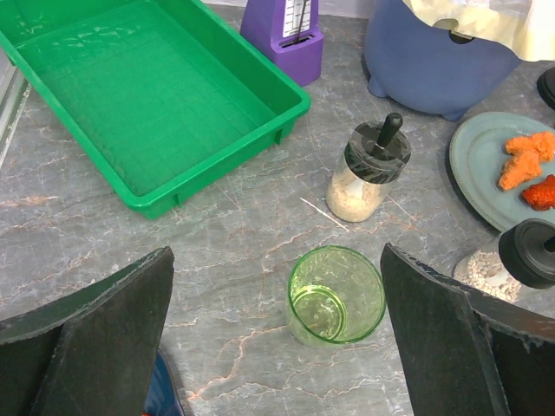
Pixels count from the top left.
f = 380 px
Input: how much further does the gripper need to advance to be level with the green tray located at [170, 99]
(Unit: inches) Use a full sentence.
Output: In the pointing direction, the distance still to close between the jaws and the green tray located at [170, 99] is 13.8in.
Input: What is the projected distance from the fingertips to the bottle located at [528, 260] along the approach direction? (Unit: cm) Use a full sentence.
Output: The bottle located at [528, 260] lies ahead of the gripper tips, along the gripper axis, by 9.3cm.
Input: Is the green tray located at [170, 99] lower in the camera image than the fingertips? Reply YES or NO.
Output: NO.
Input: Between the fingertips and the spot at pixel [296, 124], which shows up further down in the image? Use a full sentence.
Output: The fingertips are further down in the image.
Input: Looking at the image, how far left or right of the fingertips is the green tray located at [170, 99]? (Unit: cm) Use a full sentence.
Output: Taken left-right from the claw, the green tray located at [170, 99] is located 14.6cm to the left.
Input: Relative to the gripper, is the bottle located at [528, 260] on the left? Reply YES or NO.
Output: NO
